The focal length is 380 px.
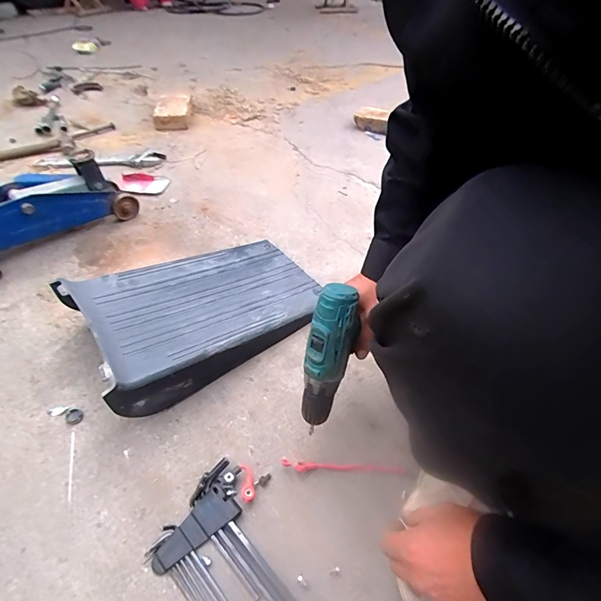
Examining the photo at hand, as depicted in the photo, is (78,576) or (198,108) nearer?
(78,576)

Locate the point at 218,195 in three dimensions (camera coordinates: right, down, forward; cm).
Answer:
(-21.6, -27.7, 100.1)

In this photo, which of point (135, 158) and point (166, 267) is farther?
point (135, 158)

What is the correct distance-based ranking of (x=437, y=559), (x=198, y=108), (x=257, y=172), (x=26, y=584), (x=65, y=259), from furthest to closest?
(x=198, y=108) > (x=257, y=172) > (x=65, y=259) > (x=26, y=584) > (x=437, y=559)

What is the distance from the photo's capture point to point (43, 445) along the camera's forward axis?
1.746 feet

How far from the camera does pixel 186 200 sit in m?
0.979

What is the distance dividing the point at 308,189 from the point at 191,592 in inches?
35.39

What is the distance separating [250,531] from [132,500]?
16.1cm

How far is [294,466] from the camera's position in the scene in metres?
0.517

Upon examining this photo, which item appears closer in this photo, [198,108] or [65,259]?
[65,259]

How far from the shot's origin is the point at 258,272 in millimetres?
745

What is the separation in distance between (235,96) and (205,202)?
2.616 feet

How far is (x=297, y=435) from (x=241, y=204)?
623mm

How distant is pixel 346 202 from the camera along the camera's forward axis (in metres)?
1.002

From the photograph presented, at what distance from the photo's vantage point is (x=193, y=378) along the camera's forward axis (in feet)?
1.876

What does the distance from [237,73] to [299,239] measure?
135.8cm

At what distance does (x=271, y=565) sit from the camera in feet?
1.452

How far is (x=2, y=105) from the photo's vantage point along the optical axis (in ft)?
4.750

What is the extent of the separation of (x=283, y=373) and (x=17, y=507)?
1.277 ft

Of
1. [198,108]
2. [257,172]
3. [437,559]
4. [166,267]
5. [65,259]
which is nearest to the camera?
[437,559]

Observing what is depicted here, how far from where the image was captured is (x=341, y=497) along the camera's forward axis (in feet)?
1.597

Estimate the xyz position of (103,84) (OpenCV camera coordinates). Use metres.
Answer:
(-0.852, -0.931, 1.635)

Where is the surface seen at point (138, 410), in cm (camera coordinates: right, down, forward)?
(-22.9, 15.5, 53.5)
